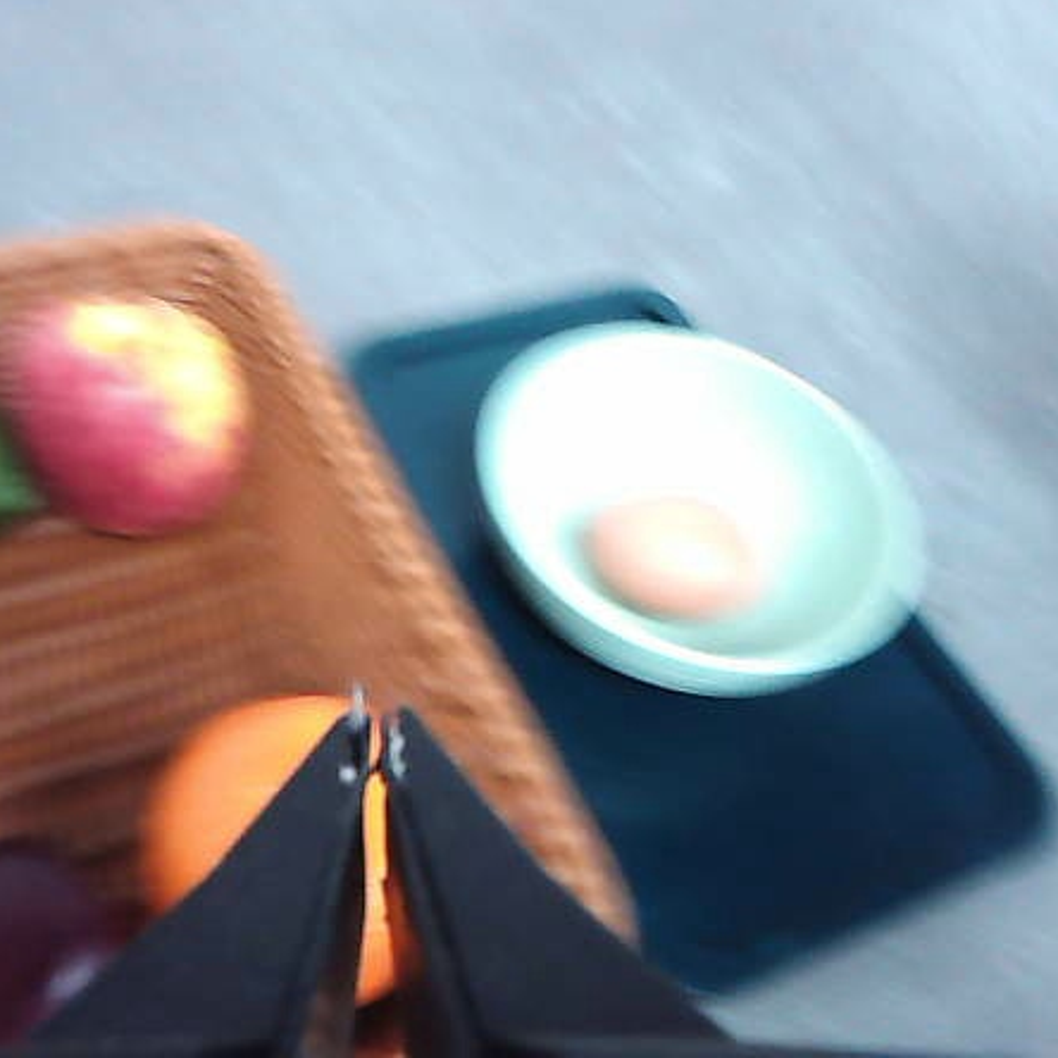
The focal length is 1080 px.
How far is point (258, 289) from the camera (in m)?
0.388
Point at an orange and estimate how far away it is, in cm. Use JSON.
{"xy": [237, 761], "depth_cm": 27.3}
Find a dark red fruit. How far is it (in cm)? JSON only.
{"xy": [8, 932], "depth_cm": 24.0}
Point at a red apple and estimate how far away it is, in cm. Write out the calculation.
Location: (129, 403)
Edges: (131, 299), (131, 532)
Apparent size = 532 - 299 = 233 px
True size: about 7.7 cm
Distance from the camera = focal length * true size / apparent size = 1080 * 7.7 / 233 = 35.7 cm
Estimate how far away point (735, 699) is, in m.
0.383
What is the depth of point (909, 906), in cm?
34.2
